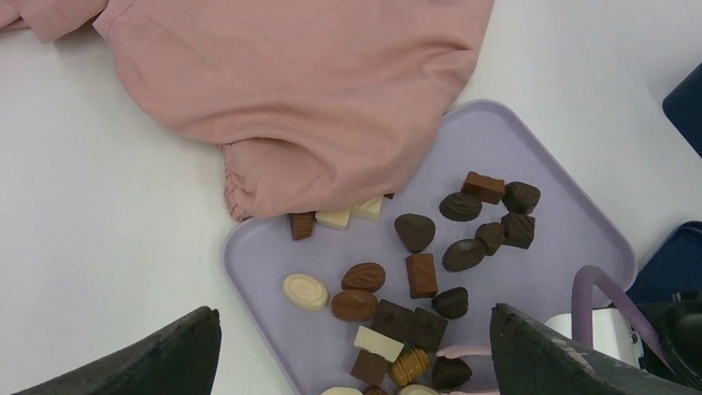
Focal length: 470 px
To grasp the chocolate at pixel (414, 226), the gripper must open about 1.1 inches.
Of the chocolate at pixel (414, 226) and the lilac tray at pixel (487, 143), the one nearer the lens is the chocolate.
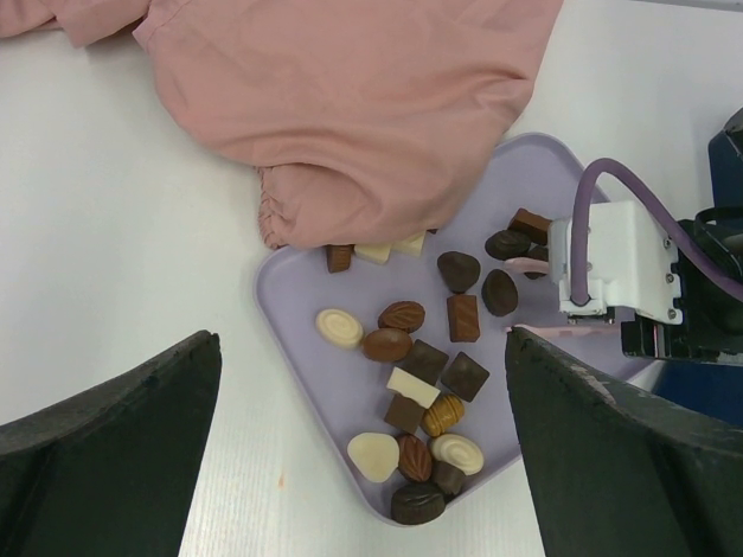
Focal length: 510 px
Of the chocolate at pixel (459, 267) and the lilac tray at pixel (532, 172), the one nearer the lens is the chocolate.
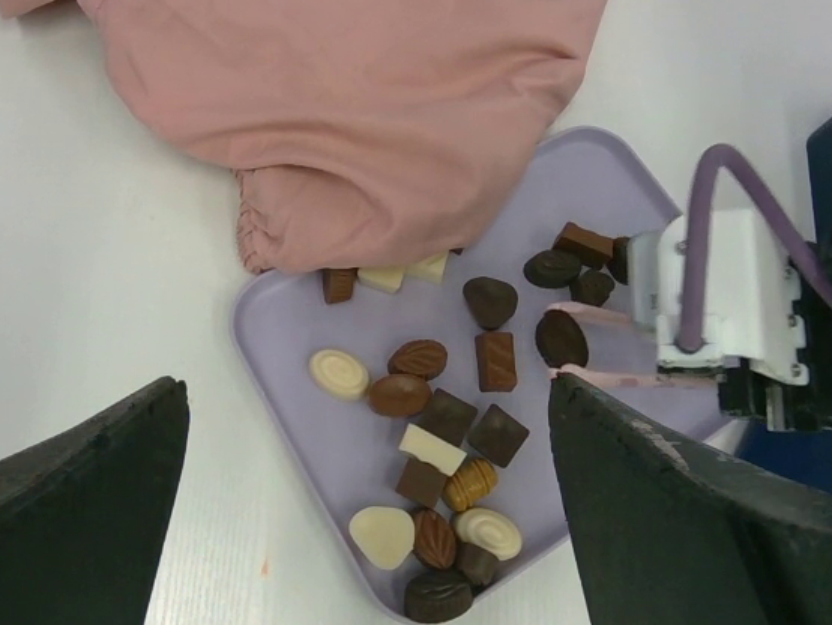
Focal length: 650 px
Of the chocolate at pixel (490, 295) and the lilac tray at pixel (587, 184), the one nearer the lens is the chocolate.
